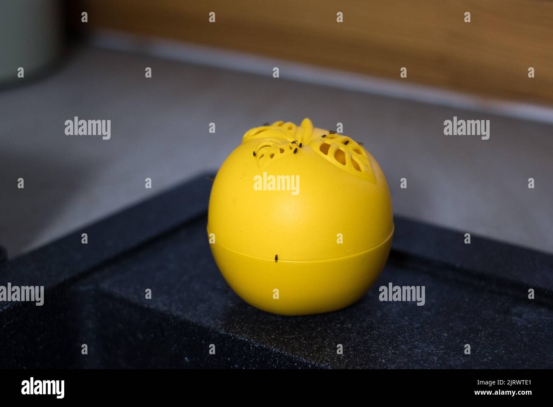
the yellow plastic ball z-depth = 41.3 centimeters
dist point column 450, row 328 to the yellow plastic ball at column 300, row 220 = 8.2 centimeters
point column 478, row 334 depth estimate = 44.1 centimeters
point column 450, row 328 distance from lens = 44.5 centimeters
